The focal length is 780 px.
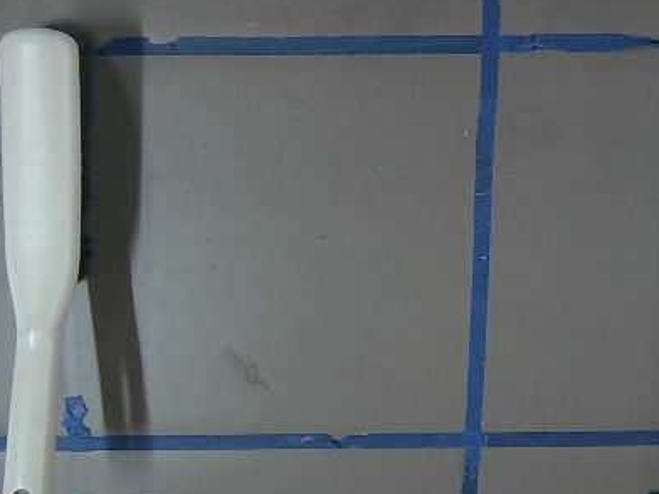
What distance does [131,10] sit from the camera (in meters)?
0.433

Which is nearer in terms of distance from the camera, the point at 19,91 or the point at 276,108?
the point at 19,91

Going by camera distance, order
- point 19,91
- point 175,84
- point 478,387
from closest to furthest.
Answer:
point 19,91
point 175,84
point 478,387

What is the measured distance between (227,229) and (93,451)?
166 millimetres

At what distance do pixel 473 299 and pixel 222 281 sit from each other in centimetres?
15.0

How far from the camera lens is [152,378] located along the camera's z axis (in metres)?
0.481

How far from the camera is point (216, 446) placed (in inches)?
19.28

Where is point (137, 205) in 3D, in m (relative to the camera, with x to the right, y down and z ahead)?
(-0.112, -0.024, 0.457)

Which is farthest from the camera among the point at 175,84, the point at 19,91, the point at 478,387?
the point at 478,387

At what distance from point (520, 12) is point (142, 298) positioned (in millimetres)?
273

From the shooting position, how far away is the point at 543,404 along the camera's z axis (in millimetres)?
481

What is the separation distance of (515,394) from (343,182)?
0.551 ft

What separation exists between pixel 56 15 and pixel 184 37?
0.234ft

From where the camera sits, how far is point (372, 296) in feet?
1.533

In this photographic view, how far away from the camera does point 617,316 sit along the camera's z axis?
46.8 centimetres

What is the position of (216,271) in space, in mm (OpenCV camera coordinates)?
(-67, 14, 465)

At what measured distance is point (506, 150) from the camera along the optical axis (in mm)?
447

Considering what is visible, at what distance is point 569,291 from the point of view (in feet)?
1.524

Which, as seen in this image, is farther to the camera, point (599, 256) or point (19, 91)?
point (599, 256)

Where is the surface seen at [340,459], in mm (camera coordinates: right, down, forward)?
(7, 133, 491)

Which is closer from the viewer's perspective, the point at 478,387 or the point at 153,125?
the point at 153,125

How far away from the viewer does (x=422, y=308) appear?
46.8cm

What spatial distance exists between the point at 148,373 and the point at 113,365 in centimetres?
2.2
